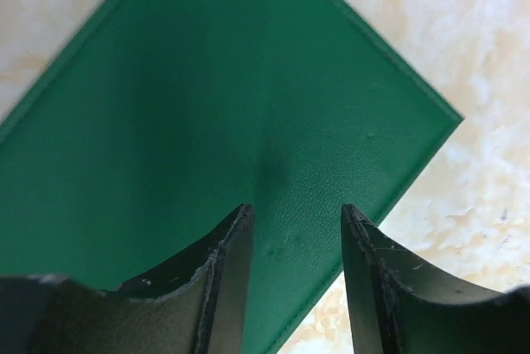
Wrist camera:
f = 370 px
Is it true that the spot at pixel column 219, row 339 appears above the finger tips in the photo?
no
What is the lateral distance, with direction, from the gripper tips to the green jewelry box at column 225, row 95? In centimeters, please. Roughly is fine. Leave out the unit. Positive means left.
+3
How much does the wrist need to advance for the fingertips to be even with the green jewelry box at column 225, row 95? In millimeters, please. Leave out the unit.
58
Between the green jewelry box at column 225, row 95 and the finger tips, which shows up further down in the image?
the finger tips
